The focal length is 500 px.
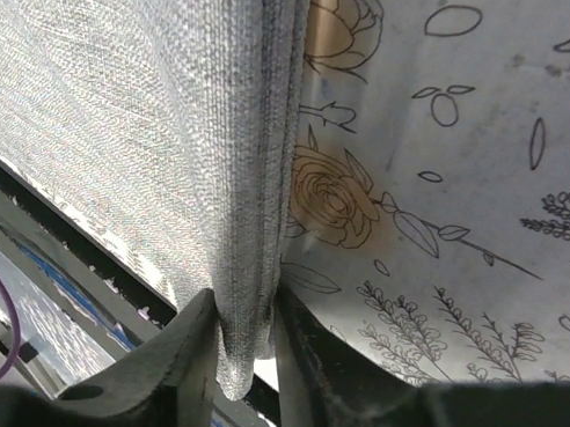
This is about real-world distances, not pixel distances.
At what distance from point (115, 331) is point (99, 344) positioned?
0.067 meters

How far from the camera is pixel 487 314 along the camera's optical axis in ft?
0.334

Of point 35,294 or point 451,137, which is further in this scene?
point 35,294

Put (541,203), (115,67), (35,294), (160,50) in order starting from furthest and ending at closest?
(35,294)
(115,67)
(160,50)
(541,203)

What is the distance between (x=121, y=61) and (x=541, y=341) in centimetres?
11.3

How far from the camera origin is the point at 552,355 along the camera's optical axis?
98 millimetres

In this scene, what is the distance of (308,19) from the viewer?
0.289 feet

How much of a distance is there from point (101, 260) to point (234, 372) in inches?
5.27

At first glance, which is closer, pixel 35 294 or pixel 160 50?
pixel 160 50

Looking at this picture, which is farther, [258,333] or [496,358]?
[258,333]

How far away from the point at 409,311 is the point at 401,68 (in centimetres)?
5.8

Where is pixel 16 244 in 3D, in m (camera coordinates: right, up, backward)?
(-0.191, -0.022, -0.341)

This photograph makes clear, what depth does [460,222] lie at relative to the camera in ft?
0.306

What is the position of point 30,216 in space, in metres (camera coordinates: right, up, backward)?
(-0.150, -0.002, -0.285)

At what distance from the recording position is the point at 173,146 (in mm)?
133

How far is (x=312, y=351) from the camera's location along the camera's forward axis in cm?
9.3

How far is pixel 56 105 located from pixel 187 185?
6.3cm

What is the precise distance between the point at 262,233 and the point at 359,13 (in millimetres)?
51

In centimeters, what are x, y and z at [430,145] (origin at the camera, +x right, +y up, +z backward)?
(2.4, 1.1, -8.8)

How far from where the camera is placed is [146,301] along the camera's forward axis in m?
0.249

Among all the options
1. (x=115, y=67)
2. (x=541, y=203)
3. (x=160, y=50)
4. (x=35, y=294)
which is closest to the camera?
(x=541, y=203)

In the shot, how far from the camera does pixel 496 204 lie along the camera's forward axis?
0.284 ft

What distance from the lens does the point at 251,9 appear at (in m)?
0.081
